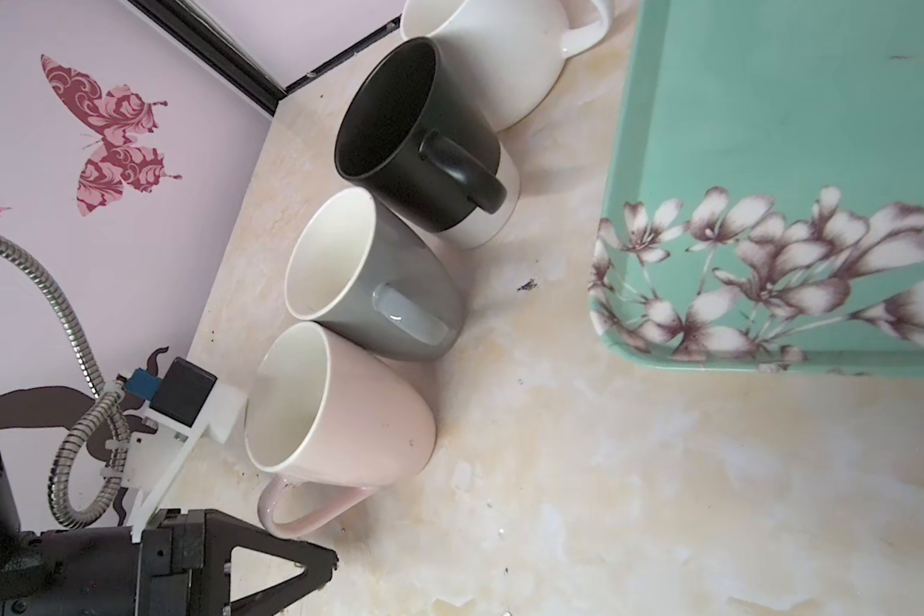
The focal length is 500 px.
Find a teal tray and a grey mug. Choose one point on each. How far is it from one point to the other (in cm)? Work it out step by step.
Teal tray: pixel (865, 205), depth ~ 19.7 cm
Grey mug: pixel (369, 281), depth ~ 26.8 cm
Offset across the image ~ 20.3 cm
Depth offset = 26.8 - 19.7 = 7.1 cm
Total distance = sqrt(offset across the image**2 + depth offset**2) = sqrt(20.3**2 + 7.1**2) = 21.5 cm
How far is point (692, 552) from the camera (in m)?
0.207
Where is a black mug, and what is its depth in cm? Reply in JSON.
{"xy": [418, 149], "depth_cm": 27.6}
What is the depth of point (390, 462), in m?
0.298
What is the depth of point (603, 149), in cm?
30.1
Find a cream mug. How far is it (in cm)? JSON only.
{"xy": [340, 426], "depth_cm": 26.4}
